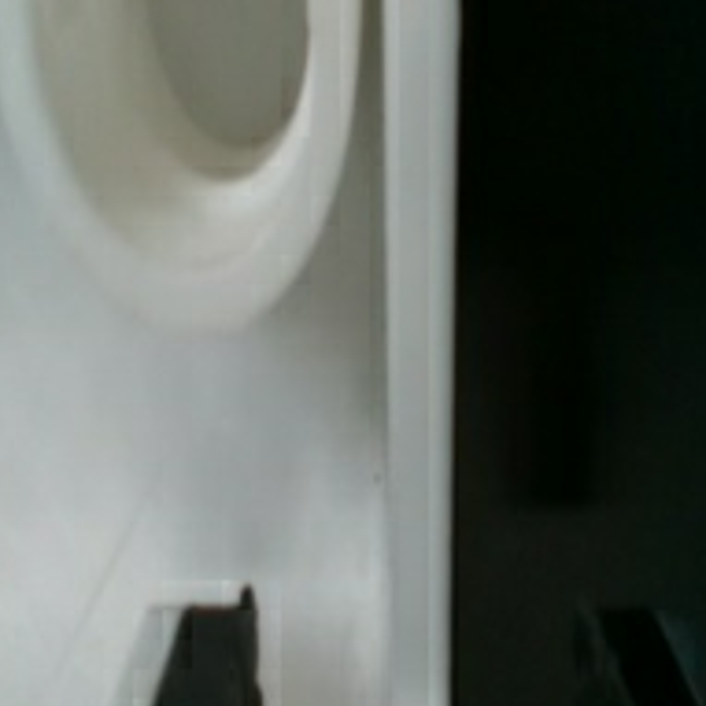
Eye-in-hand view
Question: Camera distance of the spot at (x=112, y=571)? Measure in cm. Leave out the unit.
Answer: 10.0

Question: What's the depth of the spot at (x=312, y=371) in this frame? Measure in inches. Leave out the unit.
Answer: 3.5

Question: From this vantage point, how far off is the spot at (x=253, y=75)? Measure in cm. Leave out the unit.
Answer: 8.0

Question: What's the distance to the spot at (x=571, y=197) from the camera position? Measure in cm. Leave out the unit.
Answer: 8.4

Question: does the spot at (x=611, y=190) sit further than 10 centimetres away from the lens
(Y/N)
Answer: N

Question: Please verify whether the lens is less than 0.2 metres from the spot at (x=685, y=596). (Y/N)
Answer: Y

